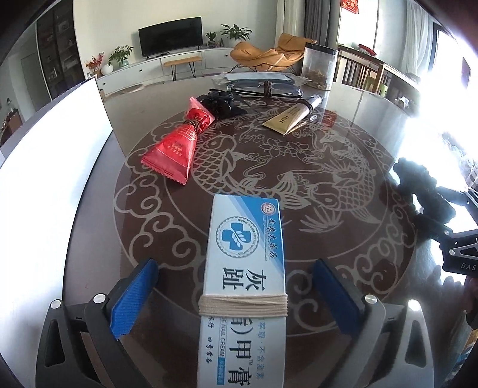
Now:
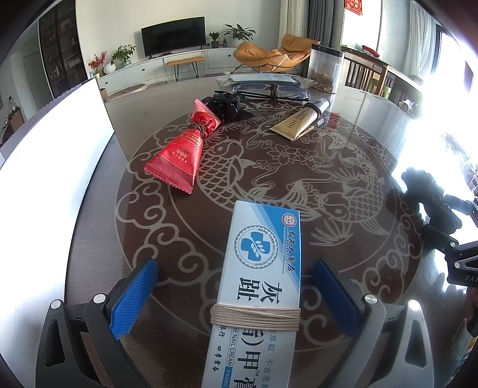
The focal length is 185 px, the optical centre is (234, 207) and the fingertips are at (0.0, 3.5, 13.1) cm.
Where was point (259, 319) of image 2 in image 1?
[246, 308]
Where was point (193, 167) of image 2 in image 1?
[187, 159]
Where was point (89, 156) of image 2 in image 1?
[88, 151]
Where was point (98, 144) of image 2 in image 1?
[97, 140]
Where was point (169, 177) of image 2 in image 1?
[164, 169]
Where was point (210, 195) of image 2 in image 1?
[203, 185]
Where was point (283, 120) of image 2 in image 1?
[276, 115]
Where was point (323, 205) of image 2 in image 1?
[313, 194]
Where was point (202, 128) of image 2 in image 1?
[196, 124]
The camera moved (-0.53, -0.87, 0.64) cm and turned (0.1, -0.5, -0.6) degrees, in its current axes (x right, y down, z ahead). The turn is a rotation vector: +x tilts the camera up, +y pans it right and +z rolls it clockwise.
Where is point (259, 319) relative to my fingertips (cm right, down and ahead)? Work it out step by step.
Match in image 1: (246, 308)
Lens distortion: too large to triangulate
Estimated depth ~ 7.2 cm
Right of the camera ~ 1.1 cm
Down from the camera ~ 5.1 cm
From the fingertips = (right, down, depth) - fingertips = (1.1, 5.1, 7.2) - (0.0, 3.5, 13.1) = (1.1, 1.6, -5.9) cm
Is that point where the fingertips would close? no
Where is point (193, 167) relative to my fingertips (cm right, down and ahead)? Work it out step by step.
Match in image 1: (187, 159)
Lens distortion: small
Corrected for the turn = (187, 159) rotated by (-0.1, 0.5, 0.6) degrees = (189, 159)
Disparity in y = 159 - 167 = -8 px, too small to triangulate
Estimated depth ~ 15.5 cm
Right of the camera ~ -3.6 cm
Down from the camera ~ -3.5 cm
From the fingertips = (right, down, depth) - fingertips = (-3.6, -3.5, 15.5) - (0.0, 3.5, 13.1) = (-3.6, -7.0, 2.4) cm
Is that point where the fingertips would close? no
